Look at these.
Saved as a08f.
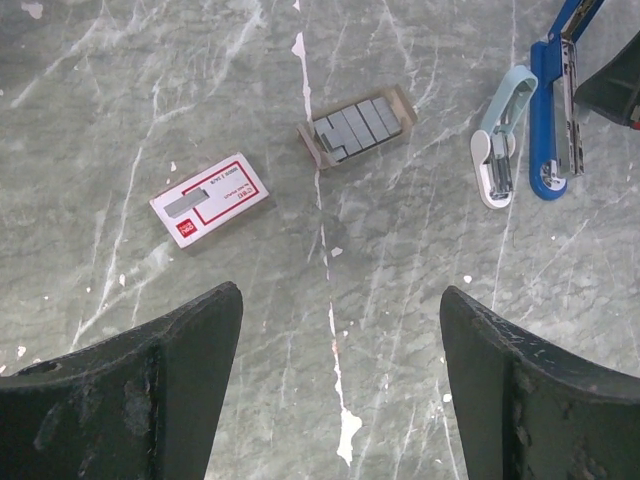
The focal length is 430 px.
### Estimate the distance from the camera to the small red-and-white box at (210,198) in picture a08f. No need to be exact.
~29 cm

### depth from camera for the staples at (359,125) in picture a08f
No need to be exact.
~34 cm

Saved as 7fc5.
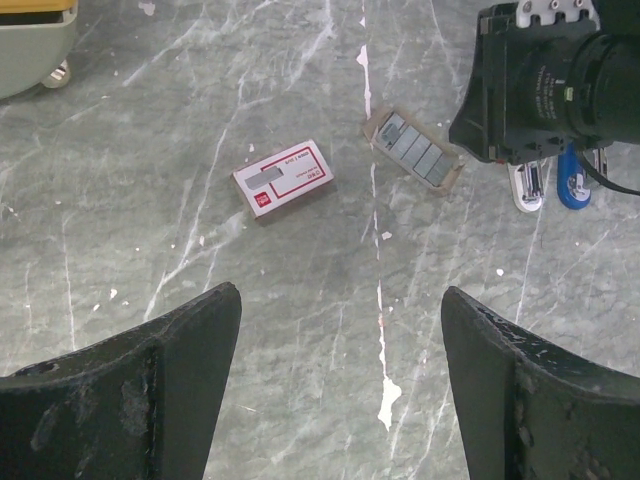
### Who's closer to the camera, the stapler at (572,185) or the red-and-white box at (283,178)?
the red-and-white box

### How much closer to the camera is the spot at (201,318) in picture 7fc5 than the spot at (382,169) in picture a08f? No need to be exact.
23 cm

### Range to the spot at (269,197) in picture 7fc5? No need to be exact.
~33 cm

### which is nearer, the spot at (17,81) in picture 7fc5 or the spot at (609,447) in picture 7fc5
the spot at (609,447) in picture 7fc5

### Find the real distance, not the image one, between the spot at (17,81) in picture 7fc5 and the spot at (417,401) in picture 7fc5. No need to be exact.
~35 cm

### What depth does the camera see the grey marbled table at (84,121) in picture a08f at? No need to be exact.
~30 cm

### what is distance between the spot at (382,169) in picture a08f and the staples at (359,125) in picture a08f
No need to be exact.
~4 cm

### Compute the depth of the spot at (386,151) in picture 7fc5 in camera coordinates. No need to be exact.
~37 cm

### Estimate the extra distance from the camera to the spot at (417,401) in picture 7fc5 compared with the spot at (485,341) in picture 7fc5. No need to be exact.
~24 cm

